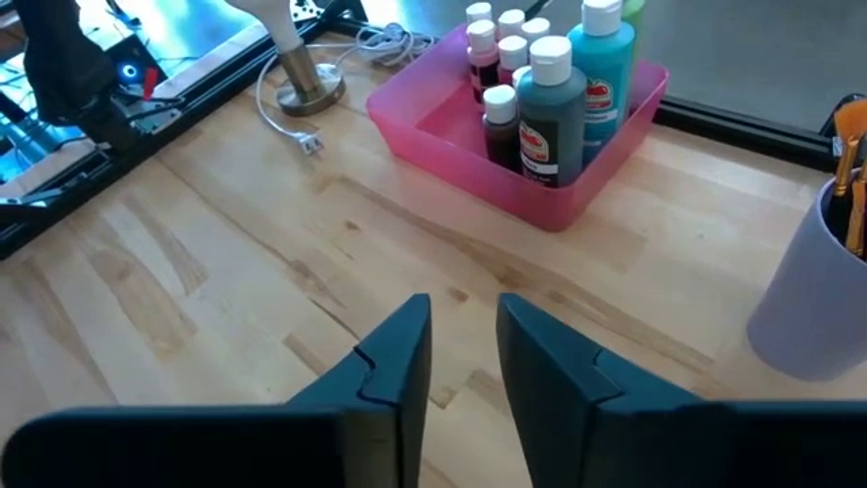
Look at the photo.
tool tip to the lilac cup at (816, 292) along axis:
11.1 cm
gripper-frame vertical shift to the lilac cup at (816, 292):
down by 5.2 cm
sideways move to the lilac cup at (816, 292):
right by 19.3 cm
